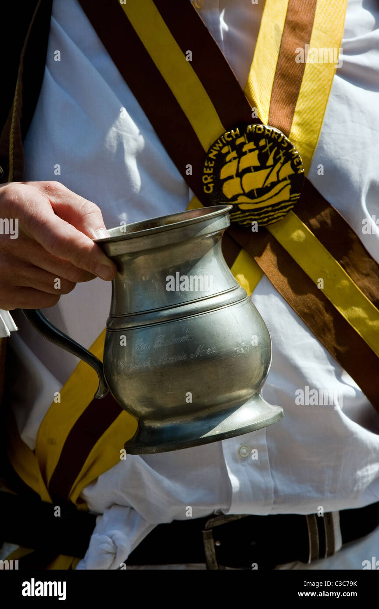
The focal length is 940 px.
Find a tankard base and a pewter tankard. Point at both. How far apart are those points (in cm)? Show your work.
Tankard base: at (202, 427), depth: about 51.7 cm
Pewter tankard: at (179, 335), depth: about 51.5 cm
Offset across the image: about 5.3 cm
Depth offset = 51.7 - 51.5 = 0.2 cm
Straight-line distance = sqrt(offset across the image^2 + depth offset^2) = sqrt(5.3^2 + 0.2^2) = 5.3 cm
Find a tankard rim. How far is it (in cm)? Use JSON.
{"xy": [161, 225], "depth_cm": 55.2}
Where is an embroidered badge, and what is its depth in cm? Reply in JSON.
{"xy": [253, 173], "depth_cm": 68.2}
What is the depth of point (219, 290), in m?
0.534
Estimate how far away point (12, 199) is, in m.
0.570
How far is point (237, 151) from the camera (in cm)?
67.8
